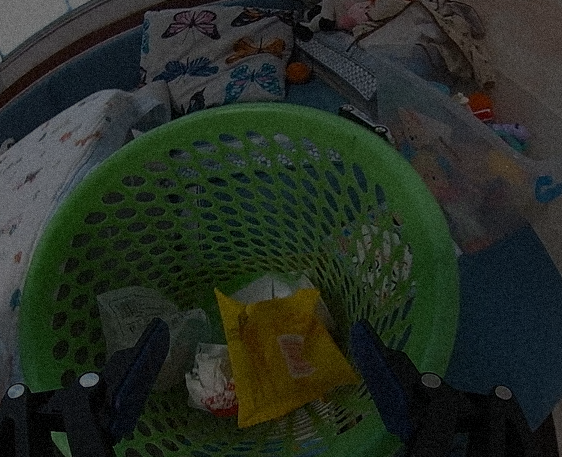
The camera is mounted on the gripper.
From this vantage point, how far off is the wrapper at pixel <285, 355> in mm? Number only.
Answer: 170
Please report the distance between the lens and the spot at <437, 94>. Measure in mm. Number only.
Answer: 341
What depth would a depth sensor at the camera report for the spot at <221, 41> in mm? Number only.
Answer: 844
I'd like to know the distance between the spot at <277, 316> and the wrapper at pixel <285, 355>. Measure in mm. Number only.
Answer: 32
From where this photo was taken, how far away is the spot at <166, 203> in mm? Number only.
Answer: 250
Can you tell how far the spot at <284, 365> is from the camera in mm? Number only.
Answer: 165
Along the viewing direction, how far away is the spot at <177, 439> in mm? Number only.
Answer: 143
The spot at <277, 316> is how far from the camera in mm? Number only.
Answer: 195
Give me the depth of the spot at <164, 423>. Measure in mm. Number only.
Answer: 162
